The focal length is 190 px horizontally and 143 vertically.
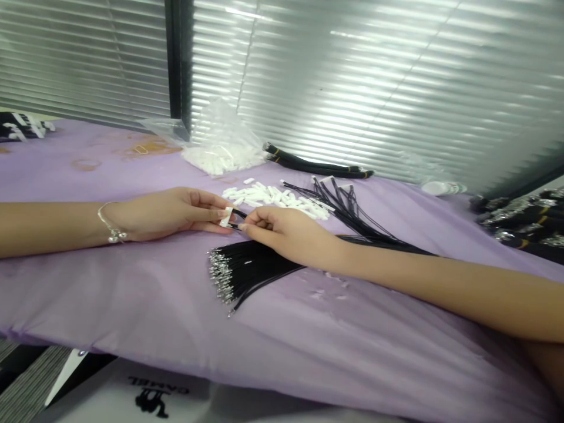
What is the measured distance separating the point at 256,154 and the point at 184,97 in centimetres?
29.0

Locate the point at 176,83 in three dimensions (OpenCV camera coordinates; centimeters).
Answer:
(-26.9, -43.7, 42.6)

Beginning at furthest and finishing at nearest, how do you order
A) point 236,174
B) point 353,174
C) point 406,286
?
point 353,174
point 236,174
point 406,286

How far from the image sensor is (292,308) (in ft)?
0.550

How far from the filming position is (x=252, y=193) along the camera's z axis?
324 millimetres

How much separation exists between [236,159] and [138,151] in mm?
235

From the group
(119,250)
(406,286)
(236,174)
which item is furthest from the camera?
(236,174)

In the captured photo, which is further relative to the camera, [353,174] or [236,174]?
[353,174]

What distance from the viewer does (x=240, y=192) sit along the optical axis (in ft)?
1.039

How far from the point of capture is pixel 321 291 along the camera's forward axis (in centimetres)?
19.6

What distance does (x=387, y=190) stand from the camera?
54.8 cm

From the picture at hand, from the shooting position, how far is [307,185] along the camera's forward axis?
0.446 m

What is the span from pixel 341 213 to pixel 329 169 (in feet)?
0.871

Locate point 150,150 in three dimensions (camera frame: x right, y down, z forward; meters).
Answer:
(-0.322, -0.204, 0.400)

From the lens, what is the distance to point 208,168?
0.375 m

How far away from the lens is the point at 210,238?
0.205m

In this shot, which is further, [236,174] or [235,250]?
[236,174]

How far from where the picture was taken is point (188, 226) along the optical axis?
0.204 metres

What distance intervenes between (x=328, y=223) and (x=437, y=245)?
0.541 ft

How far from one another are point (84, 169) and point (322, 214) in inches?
16.25

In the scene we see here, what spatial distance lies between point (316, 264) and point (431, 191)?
1.854ft

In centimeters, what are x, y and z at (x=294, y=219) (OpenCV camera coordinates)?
(1.1, 1.0, 19.0)

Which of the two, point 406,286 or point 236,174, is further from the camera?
point 236,174
